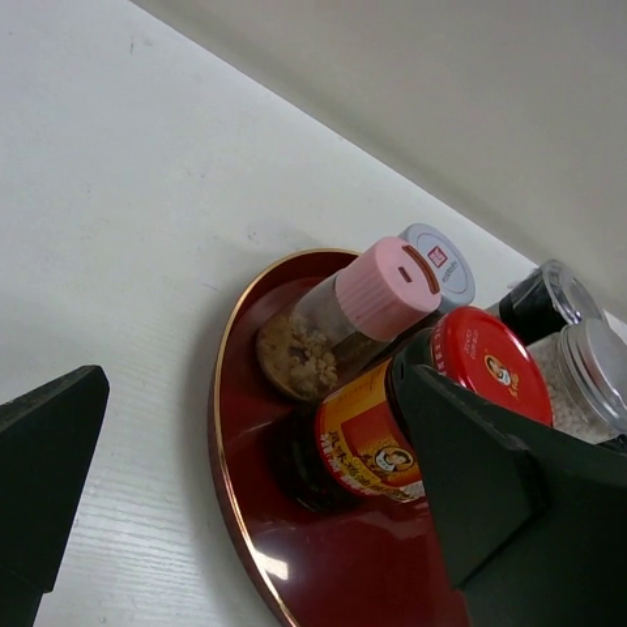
### Give me the range from the camera to the red-lidded jar seen at (344, 451).
It's 0.244m away.

### Left/right offset of the round red tray seen at (363, 567) with respect to the end effector?
0.059m right, approximately.

### In the approach direction, what's the distance between the fingertips and the silver-lidded jar seen at (601, 395)?
About 0.039m.

### Tell me the sideways distance I'd have to cover to line up with the red-lidded jar seen at (344, 451).
0.041m right, roughly.

### How far must the arm move sideways so the gripper is aligned with the silver-lidded jar seen at (601, 395)?
Just about 0.158m right.

